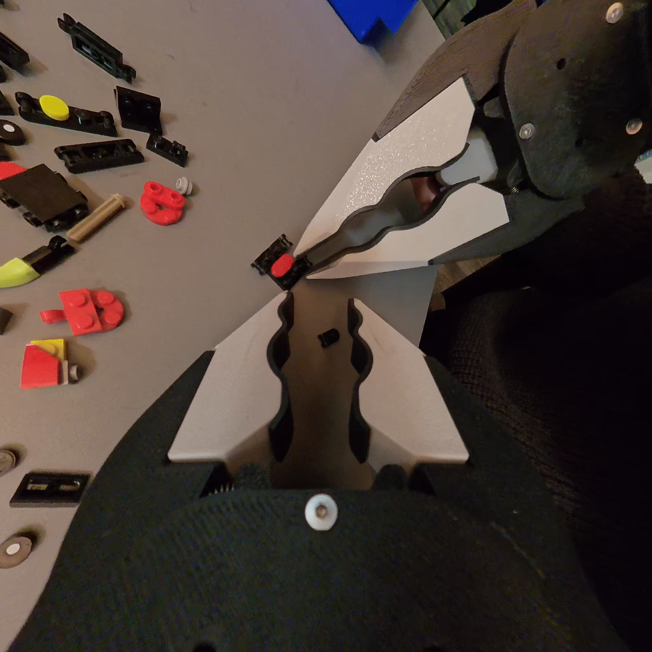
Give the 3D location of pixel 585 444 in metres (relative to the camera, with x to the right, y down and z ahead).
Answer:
(0.142, 0.064, 0.149)

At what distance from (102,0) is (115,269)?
13.3 cm

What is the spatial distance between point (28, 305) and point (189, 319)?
5.1 cm

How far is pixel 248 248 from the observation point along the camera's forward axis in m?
0.146

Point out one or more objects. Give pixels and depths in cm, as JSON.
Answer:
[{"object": "grey table", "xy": [229, 106], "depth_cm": 15.8}, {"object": "tan peg", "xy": [97, 218], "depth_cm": 10.6}, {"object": "tiny black pin", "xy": [328, 338], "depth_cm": 15.9}, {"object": "round red plate", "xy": [161, 202], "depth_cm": 12.1}, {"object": "red oval stud", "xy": [282, 265], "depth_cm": 14.9}]

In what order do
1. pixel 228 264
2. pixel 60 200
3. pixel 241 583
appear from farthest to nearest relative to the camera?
pixel 228 264
pixel 60 200
pixel 241 583

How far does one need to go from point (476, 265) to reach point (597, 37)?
726 millimetres

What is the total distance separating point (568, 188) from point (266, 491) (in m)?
0.166

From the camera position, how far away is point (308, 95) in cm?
19.9

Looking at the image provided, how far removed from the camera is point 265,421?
0.231 ft

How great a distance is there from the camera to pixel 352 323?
133 millimetres

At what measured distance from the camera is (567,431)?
0.156 metres

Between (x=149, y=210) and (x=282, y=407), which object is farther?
(x=149, y=210)

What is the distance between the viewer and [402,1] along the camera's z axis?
21.8 cm

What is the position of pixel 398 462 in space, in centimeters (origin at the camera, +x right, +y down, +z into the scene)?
(1.7, 3.3, 6.6)

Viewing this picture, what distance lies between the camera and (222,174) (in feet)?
0.481

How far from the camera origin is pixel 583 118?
112 mm

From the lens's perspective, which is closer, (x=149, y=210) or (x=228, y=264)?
(x=149, y=210)
